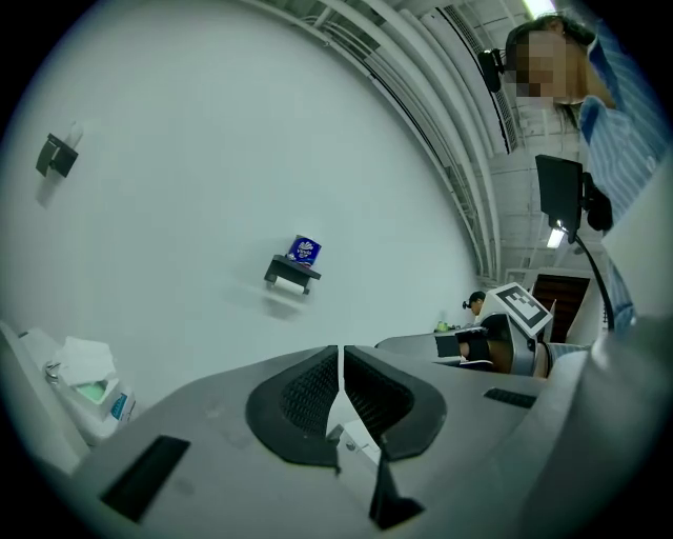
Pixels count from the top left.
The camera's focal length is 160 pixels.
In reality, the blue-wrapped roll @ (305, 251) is 9.6 centimetres wide.
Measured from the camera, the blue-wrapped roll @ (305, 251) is 53.6 centimetres away.
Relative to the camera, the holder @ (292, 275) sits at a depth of 61.4 centimetres.
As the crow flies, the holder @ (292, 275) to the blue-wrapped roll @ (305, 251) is 13.5 centimetres.
